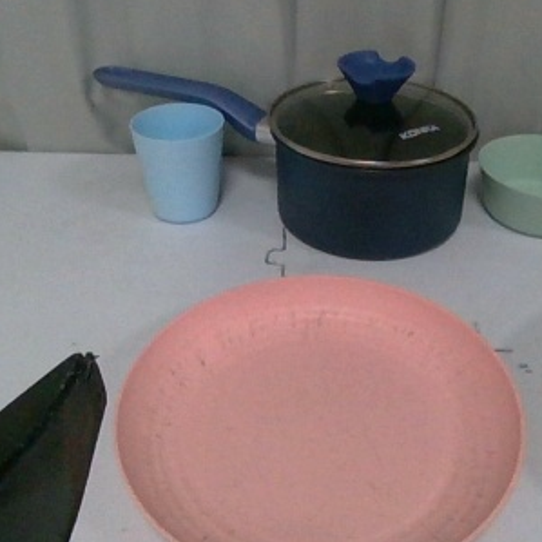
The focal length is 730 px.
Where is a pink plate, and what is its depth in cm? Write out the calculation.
Location: (319, 428)
Edge pixels: (116, 435), (522, 435)
Apparent size = 522 − 116 = 406 px
Actual size ≈ 22.1 cm
Depth = focal length × actual size ÷ apparent size = 730 × 22.1 ÷ 406 = 39.7 cm
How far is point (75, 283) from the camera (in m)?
0.55
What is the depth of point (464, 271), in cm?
57.5
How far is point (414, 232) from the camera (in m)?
0.56
